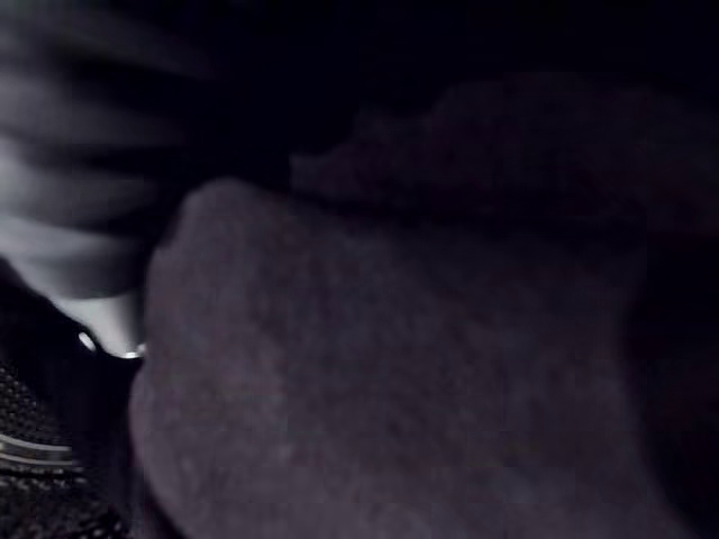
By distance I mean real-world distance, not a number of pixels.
Straight-line distance, the spot at pixel <364, 478> to the spot at pixel <462, 352>: 2.8 cm.
The spot at pixel <364, 478> sits 6.1 cm from the camera.
The distance between the camera and the spot at pixel <467, 399> comes out to 5.7 cm.
In this image, the depth of the spot at pixel <20, 227> is roughly 6.9 cm.
The spot at pixel <358, 321> is at a depth of 6.7 cm.
In camera coordinates, the spot at pixel <462, 352> has a depth of 5.9 cm.
